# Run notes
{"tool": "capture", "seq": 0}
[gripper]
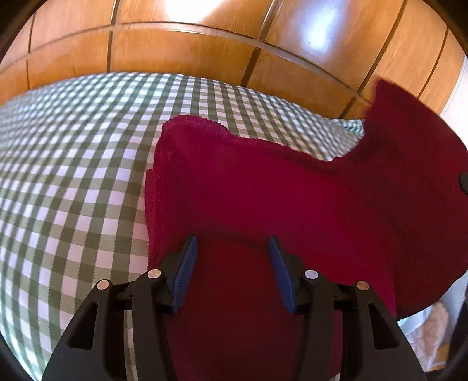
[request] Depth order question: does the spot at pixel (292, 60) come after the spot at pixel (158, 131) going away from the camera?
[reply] yes
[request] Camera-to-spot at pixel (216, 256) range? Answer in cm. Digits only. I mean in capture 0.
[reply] 12.3
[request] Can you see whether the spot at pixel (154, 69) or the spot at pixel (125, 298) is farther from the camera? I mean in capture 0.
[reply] spot at pixel (154, 69)
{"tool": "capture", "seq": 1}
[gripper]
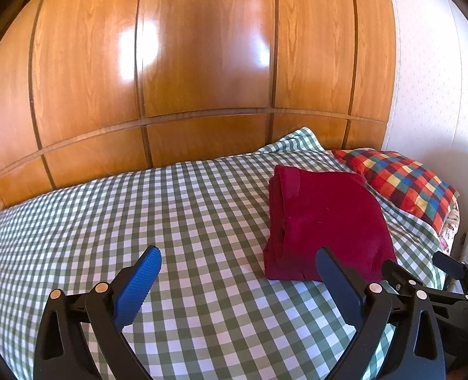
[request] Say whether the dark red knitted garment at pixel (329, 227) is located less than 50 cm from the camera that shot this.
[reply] yes
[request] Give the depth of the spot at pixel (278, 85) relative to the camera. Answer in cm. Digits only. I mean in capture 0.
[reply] 41.4
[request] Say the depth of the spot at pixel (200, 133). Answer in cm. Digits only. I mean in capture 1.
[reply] 49.9
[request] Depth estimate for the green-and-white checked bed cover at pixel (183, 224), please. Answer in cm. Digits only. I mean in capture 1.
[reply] 31.2
